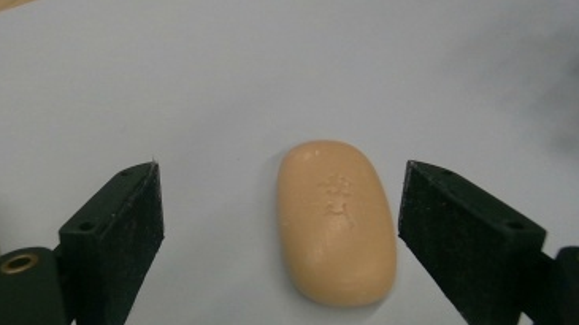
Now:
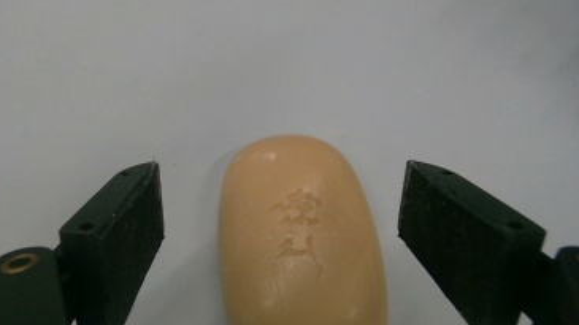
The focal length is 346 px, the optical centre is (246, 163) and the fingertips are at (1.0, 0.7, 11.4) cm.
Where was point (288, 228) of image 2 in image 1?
[329, 197]
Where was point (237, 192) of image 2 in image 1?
[291, 175]
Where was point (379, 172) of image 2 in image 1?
[388, 174]
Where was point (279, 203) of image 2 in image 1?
[323, 182]
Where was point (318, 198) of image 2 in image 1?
[349, 181]
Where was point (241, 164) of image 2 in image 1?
[294, 157]
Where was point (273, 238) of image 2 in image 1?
[319, 204]
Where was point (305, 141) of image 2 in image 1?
[339, 144]
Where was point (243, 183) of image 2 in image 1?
[295, 169]
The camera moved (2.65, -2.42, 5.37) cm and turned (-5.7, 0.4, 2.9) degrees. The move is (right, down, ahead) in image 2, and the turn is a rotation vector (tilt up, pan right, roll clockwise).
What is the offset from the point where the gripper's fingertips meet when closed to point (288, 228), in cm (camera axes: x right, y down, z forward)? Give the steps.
Match in image 1: (329, 197)
Lens distortion: small
With the camera's turn undone = (329, 197) rotated by (5.7, -0.4, -2.9) degrees = (327, 158)
Disparity in y = 158 - 228 = -70 px
Pixels from centre = 158 - 163 = -5 px
Depth = (focal length * move down - pixels from centre * move ahead) / disparity = (346 * (-2.42) - (-5) * 5.37) / (-70) = (-837.32 - (-26.85)) / (-70) = -810.47 / (-70) = 11.6 cm
Right of the camera = (x - centre x) * depth / focal length = (288 - 246) * 11.6 / 346 = 1.4 cm
Down from the camera = (y - centre y) * depth / focal length = (228 - 163) * 11.6 / 346 = 2.2 cm
Offset = (right, down, depth) - fingertips = (1.4, 2.2, 11.6) - (1.0, 0.7, 11.4) = (0.4, 1.5, 0.2) cm
Between the fingers? maybe
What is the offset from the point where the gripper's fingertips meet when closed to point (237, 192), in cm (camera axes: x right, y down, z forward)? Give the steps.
Match in image 1: (291, 175)
Lens distortion: small
With the camera's turn undone = (291, 175) rotated by (5.7, -0.4, -2.9) degrees = (288, 138)
Disparity in y = 138 - 192 = -54 px
Pixels from centre = 138 - 163 = -25 px
Depth = (focal length * move down - pixels from centre * move ahead) / disparity = (346 * (-2.42) - (-25) * 5.37) / (-54) = (-837.32 - (-134.25)) / (-54) = -703.07 / (-54) = 13.0 cm
Right of the camera = (x - centre x) * depth / focal length = (237 - 246) * 13.0 / 346 = -0.3 cm
Down from the camera = (y - centre y) * depth / focal length = (192 - 163) * 13.0 / 346 = 1.1 cm
Offset = (right, down, depth) - fingertips = (-0.3, 1.1, 13.0) - (1.0, 0.7, 11.4) = (-1.3, 0.4, 1.6) cm
Between the fingers? maybe
